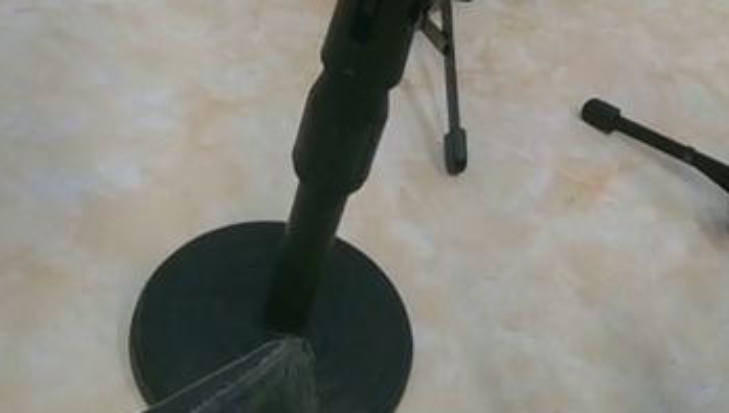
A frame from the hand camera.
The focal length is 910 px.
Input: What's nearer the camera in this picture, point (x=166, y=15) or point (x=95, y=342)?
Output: point (x=95, y=342)
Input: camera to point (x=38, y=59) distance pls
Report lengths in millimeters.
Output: about 457 millimeters
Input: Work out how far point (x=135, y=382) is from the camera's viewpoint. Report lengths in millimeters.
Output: about 363 millimeters
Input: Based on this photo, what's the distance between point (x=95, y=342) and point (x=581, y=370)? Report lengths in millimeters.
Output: about 205 millimeters
